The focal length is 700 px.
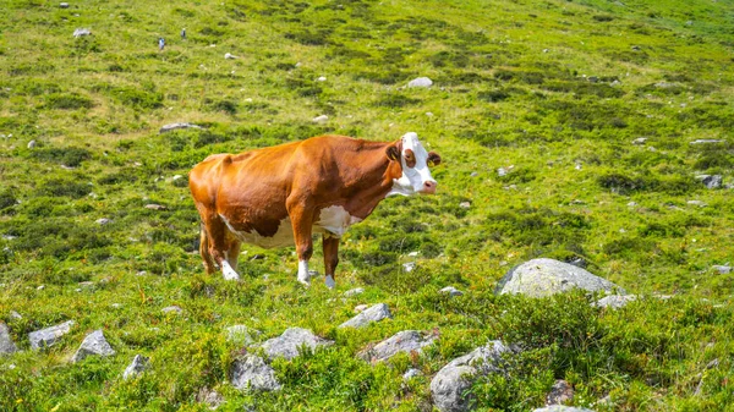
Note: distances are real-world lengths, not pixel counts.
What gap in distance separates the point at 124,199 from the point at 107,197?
749 millimetres

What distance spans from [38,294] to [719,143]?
23974 millimetres

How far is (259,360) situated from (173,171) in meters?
20.1

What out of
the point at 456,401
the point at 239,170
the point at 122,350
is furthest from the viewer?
the point at 239,170

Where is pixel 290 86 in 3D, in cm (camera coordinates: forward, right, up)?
(3847, -419, 657)

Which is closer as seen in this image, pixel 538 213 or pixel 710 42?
pixel 538 213

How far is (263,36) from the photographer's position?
49969mm

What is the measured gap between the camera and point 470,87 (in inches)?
1489

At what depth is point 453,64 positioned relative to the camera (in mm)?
43625

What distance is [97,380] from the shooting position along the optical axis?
23.8 ft

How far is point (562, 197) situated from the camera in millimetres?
22359

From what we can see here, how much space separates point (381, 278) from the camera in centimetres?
1505

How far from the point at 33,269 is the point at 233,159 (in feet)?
18.5

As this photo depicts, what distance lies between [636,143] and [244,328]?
23.7 meters

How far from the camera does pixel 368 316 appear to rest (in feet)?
26.1

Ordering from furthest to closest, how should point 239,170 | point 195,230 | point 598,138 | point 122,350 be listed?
1. point 598,138
2. point 195,230
3. point 239,170
4. point 122,350

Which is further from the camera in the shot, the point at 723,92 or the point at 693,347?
the point at 723,92

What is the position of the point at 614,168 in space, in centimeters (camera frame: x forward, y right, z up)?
(2450, 865, 132)

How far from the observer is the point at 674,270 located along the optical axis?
1630 cm

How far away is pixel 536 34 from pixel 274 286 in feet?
167

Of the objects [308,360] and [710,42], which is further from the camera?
[710,42]

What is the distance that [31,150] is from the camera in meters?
26.4

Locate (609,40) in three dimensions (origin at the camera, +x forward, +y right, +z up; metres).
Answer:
(56.47, 19.54, 13.29)
